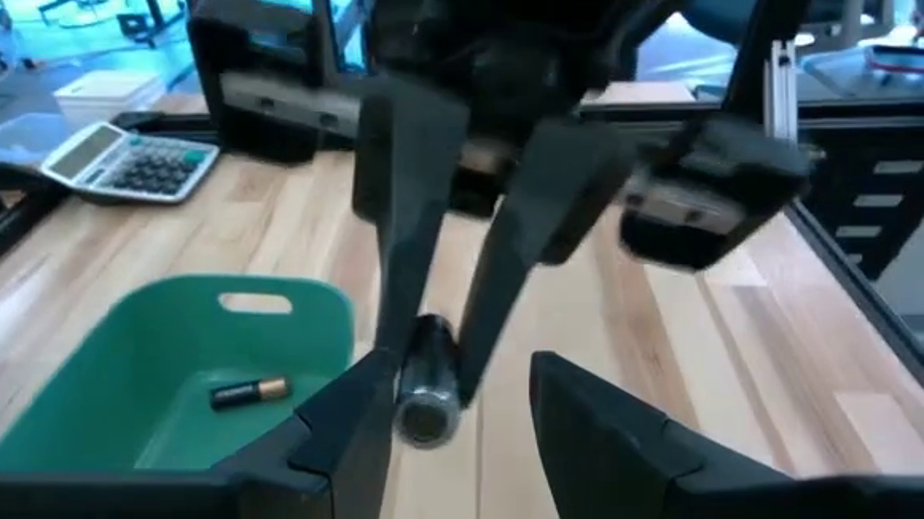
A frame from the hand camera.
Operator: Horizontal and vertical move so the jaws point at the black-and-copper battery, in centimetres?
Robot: left: 10.8, down: 11.7
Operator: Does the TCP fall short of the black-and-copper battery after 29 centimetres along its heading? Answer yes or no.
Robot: no
